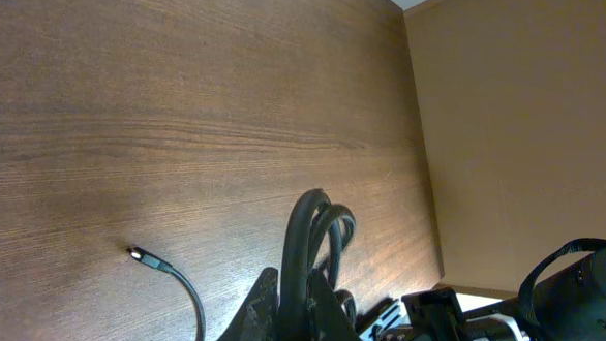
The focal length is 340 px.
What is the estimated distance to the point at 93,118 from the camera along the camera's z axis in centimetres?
31.3

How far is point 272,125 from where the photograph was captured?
19.77 inches

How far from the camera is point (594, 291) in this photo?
0.209 m

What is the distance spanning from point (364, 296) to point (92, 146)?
519mm

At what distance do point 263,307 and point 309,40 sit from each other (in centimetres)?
59.9

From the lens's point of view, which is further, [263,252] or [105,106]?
[263,252]

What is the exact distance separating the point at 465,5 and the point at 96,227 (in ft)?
3.352

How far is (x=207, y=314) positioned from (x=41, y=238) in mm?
186

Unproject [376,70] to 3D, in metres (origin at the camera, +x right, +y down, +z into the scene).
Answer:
(0.178, -0.241, 0.809)

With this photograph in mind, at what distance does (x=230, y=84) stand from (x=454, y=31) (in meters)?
0.769

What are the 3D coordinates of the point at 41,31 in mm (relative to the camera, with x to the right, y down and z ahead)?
(-231, -123, 290)

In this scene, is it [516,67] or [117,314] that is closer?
[117,314]

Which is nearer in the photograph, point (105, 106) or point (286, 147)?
point (105, 106)

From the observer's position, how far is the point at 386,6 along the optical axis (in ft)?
2.993

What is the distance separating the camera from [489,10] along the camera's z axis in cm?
88.4

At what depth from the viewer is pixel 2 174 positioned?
0.845 feet

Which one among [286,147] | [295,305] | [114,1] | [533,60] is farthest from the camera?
[533,60]

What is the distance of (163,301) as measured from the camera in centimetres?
34.2

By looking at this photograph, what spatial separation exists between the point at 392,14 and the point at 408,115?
0.946ft

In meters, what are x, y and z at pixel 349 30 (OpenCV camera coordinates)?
(0.099, -0.303, 0.724)

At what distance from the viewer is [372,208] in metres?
0.701

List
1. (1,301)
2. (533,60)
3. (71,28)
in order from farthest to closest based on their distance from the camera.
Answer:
(533,60) > (71,28) > (1,301)

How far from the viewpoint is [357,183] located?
2.183 ft
